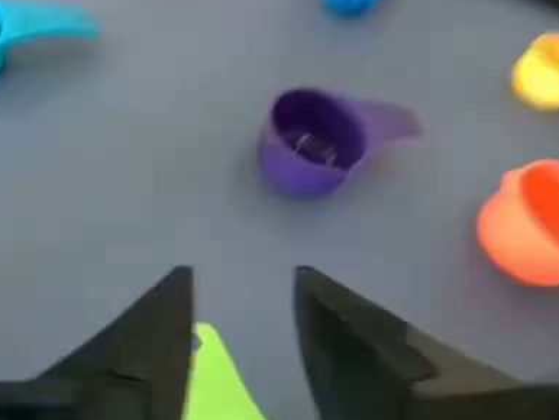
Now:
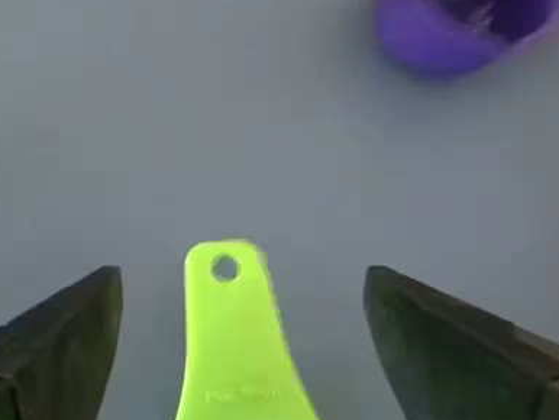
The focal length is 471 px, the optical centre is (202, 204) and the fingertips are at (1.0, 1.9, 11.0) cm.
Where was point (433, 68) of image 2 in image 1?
[306, 191]
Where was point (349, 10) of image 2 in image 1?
[244, 159]
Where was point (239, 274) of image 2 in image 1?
[201, 343]
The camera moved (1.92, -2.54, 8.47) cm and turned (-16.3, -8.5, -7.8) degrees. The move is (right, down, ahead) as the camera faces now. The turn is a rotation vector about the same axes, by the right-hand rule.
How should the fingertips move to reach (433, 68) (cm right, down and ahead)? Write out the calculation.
Same point in image 1: (306, 191)
Lens distortion: small, but the shift is too small to rely on once the turn is undone
Depth ≈ 21.7 cm
Right of the camera ≈ 10.8 cm
Down from the camera ≈ -6.3 cm
Offset = (right, down, depth) - fingertips = (10.8, -6.3, 21.7) - (1.0, 1.9, 11.0) = (9.8, -8.2, 10.7) cm
If I closed now, would that point be between the fingertips? no
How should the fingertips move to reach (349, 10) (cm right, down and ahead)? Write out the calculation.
Same point in image 1: (244, 159)
Lens distortion: small, but the shift is too small to rely on once the turn is undone
Depth ≈ 23.2 cm
Right of the camera = (x - centre x) * depth / focal length = (349 - 202) * 23.2 / 471 = 7.2 cm
Down from the camera = (y - centre y) * depth / focal length = (10 - 204) * 23.2 / 471 = -9.6 cm
Offset = (right, down, depth) - fingertips = (7.2, -9.6, 23.2) - (1.0, 1.9, 11.0) = (6.2, -11.5, 12.2) cm
If I closed now, would that point be between the fingertips? no
